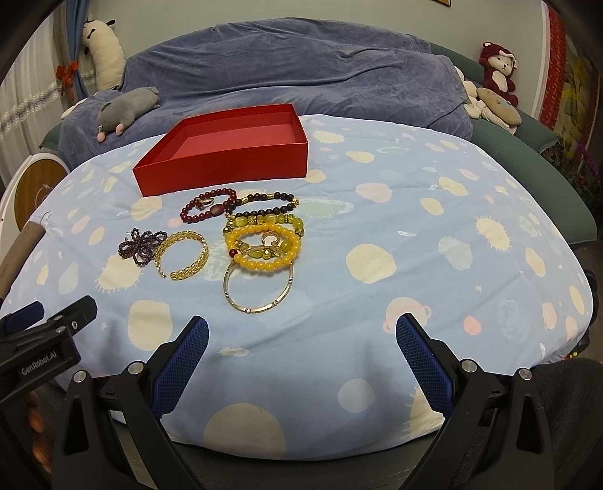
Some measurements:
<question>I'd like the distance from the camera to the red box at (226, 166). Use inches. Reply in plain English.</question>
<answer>Judging by eye, the red box at (226, 166) is 10.5 inches from the camera.</answer>
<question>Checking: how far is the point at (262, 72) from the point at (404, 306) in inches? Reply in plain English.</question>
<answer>Taking depth into account, the point at (262, 72) and the point at (404, 306) are 53.2 inches apart.</answer>
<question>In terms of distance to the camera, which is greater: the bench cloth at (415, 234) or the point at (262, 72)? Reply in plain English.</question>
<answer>Between the bench cloth at (415, 234) and the point at (262, 72), the one lying at greater depth is the point at (262, 72).</answer>
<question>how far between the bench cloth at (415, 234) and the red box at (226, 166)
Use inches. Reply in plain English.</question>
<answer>The direct distance between the bench cloth at (415, 234) and the red box at (226, 166) works out to 9.2 inches.</answer>
